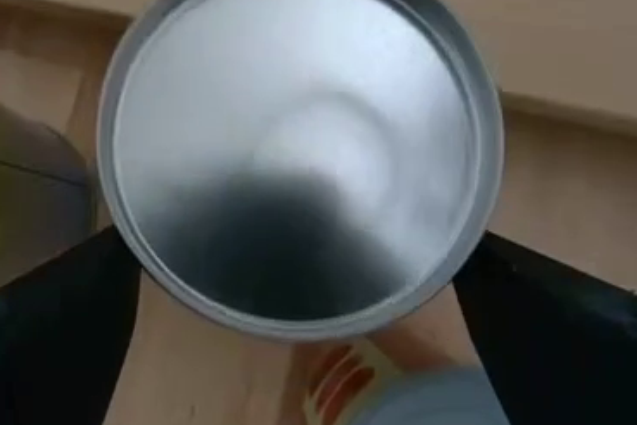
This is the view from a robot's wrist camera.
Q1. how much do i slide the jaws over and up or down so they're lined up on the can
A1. 0.1 inches to the left; 1.0 inches up

